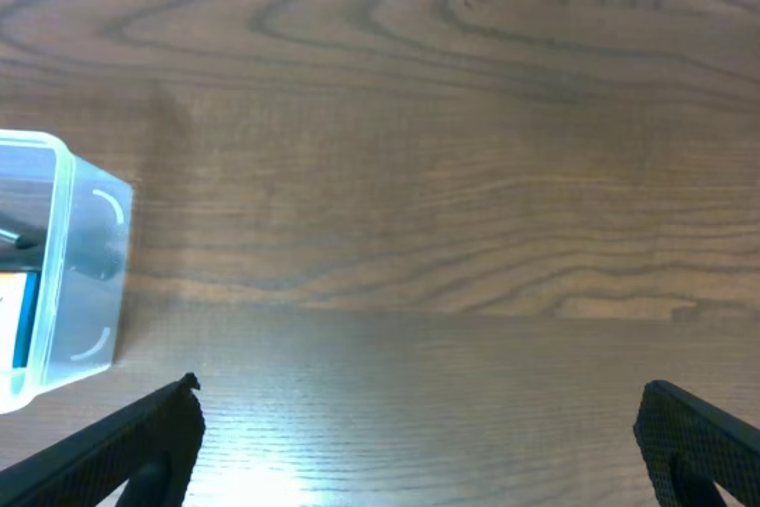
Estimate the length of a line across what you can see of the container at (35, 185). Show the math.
True size ≈ 17.1 cm
Edge pixels: (50, 135), (50, 389)
Size in pixels = 389 - 135 = 254 px
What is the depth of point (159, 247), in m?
0.40
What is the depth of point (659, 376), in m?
0.39
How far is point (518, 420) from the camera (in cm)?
38.4
